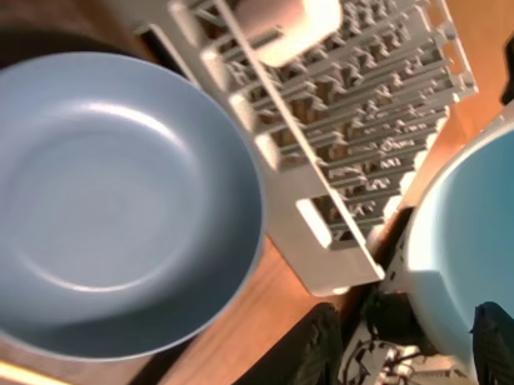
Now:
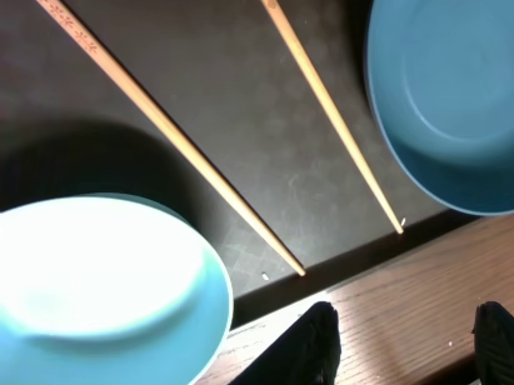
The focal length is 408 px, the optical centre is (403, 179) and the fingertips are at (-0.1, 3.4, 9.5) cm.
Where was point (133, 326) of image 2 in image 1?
out of view
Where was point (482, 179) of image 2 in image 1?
[177, 302]
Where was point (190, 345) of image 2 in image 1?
out of view
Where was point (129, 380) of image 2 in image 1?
out of view
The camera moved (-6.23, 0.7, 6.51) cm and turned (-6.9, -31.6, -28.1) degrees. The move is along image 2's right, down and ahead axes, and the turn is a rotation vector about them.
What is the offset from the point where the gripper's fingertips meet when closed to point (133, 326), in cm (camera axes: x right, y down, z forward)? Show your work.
Same point in image 1: out of view, so can't triangulate
Depth: about 23.3 cm
Right of the camera: about -15.7 cm
Down from the camera: about 8.5 cm
Offset = (right, down, depth) - fingertips = (-15.7, 8.5, 23.3) - (-0.1, 3.4, 9.5) = (-15.6, 5.1, 13.8) cm
Between the fingers? no
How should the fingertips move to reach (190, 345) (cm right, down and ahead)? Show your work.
Same point in image 1: out of view, so can't triangulate
Depth: about 22.4 cm
Right of the camera = (x - centre x) * depth / focal length = (190 - 403) * 22.4 / 408 = -11.7 cm
Down from the camera = (y - centre y) * depth / focal length = (345 - 179) * 22.4 / 408 = 9.1 cm
Offset = (right, down, depth) - fingertips = (-11.7, 9.1, 22.4) - (-0.1, 3.4, 9.5) = (-11.6, 5.7, 12.9) cm
Between the fingers? no
